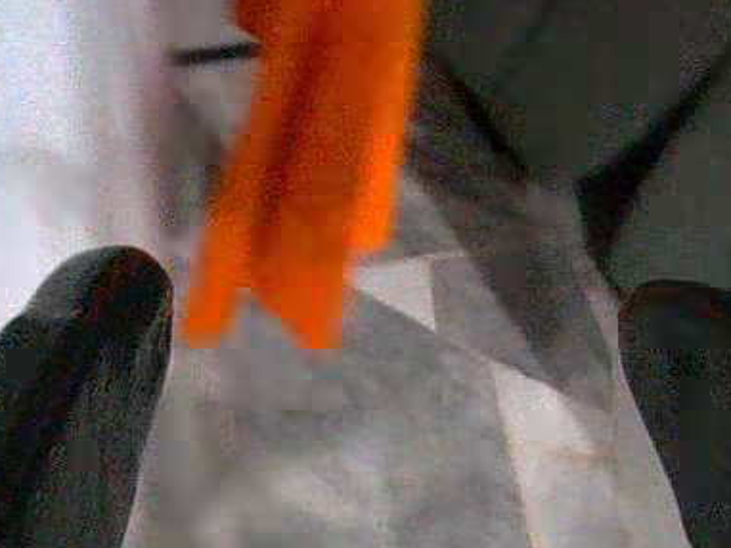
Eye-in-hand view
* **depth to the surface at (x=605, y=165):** 91.1 cm
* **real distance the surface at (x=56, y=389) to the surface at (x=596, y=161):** 90.4 cm
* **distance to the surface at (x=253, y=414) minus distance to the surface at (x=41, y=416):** 70.5 cm
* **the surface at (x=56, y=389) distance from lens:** 6.4 cm
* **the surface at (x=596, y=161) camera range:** 90.7 cm
